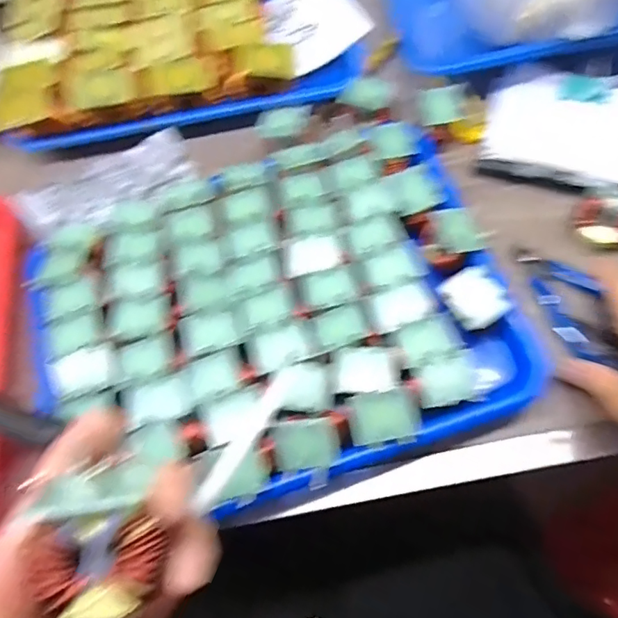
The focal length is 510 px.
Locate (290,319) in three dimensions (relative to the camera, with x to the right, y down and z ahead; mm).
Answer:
(-12, 7, 349)

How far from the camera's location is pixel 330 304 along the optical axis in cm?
34.8

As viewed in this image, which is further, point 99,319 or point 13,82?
point 13,82

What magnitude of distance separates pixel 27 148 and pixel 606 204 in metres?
0.485

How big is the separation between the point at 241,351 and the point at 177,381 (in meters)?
0.045

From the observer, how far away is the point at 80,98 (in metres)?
0.404

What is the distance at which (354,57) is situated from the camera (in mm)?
459

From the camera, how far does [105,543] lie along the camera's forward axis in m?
0.161

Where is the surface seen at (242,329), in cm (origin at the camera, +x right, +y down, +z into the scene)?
(-4.5, 1.3, 34.8)

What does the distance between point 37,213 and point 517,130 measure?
1.296ft

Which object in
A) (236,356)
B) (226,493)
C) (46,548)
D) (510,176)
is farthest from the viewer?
(510,176)

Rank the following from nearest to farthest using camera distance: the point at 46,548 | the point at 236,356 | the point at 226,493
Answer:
the point at 46,548 → the point at 226,493 → the point at 236,356

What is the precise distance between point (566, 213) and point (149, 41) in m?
0.384

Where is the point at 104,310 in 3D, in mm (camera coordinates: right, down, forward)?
(-145, 1, 366)

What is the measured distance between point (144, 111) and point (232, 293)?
0.202 metres

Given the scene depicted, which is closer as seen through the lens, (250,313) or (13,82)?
(250,313)

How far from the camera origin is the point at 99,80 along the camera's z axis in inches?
16.54

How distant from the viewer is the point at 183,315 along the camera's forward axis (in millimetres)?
354

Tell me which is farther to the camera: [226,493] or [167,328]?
[167,328]

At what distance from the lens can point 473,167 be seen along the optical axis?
16.39 inches

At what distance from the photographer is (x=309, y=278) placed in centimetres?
35.6

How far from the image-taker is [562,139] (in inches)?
16.44

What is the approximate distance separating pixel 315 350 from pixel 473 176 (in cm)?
20.6
